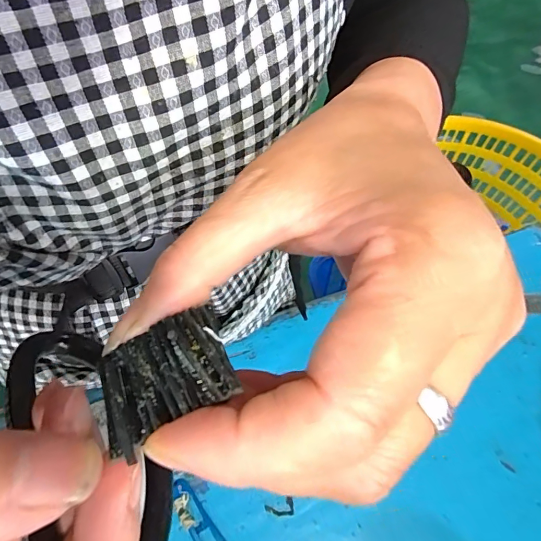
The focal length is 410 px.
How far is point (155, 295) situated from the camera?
0.327ft

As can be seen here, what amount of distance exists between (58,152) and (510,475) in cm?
49.8

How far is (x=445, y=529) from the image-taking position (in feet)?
1.429

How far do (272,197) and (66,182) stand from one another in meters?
0.075

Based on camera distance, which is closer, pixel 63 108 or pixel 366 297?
pixel 366 297

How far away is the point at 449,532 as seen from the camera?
43.5 cm

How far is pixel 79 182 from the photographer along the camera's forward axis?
0.436 ft

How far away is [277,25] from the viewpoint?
0.138m

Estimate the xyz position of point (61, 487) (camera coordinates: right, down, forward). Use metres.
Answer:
(-0.041, 0.041, 0.081)

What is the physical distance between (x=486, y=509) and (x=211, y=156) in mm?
436

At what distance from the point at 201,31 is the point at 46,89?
0.167 feet

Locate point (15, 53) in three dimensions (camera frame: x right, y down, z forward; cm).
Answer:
(-7.0, -6.0, 9.6)

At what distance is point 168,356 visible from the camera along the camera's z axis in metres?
0.095

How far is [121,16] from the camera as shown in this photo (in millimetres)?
103

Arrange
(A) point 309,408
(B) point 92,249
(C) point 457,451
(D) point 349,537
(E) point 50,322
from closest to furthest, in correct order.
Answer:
(A) point 309,408
(B) point 92,249
(E) point 50,322
(D) point 349,537
(C) point 457,451

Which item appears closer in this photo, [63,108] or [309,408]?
[309,408]

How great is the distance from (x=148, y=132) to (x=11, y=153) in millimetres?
44

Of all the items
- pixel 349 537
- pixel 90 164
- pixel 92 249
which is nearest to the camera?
pixel 90 164

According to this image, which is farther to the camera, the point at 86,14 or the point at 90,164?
the point at 90,164

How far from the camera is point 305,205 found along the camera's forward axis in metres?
0.106

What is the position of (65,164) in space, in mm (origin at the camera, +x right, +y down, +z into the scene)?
(-69, -36, 125)

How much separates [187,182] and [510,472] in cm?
44.7

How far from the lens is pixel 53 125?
0.114 meters
